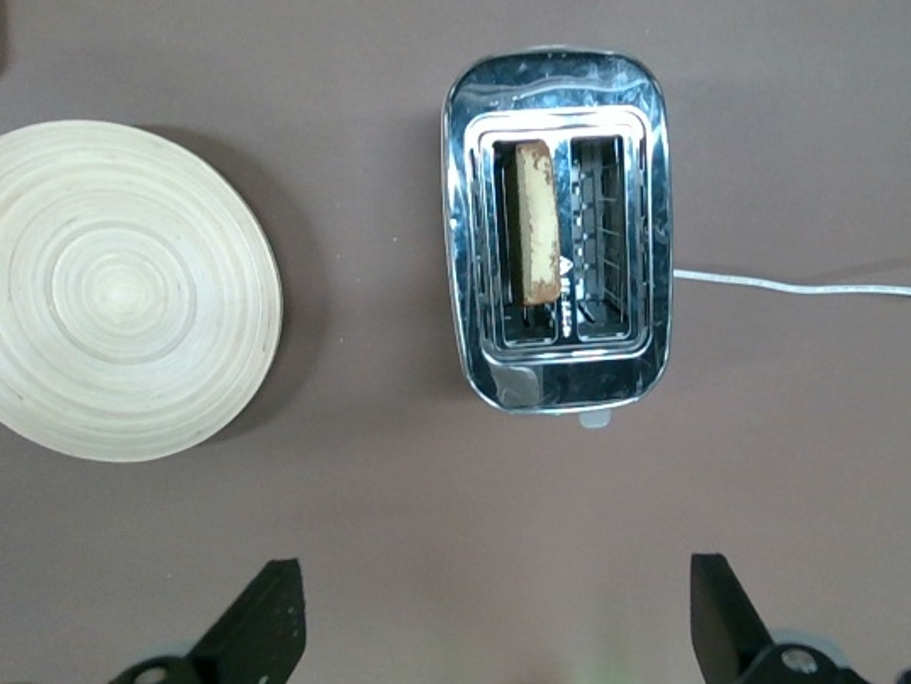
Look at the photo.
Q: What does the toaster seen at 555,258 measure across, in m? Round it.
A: About 0.15 m.
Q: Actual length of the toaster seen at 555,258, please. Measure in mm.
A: About 247 mm.
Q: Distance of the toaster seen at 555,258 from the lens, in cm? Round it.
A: About 41 cm.
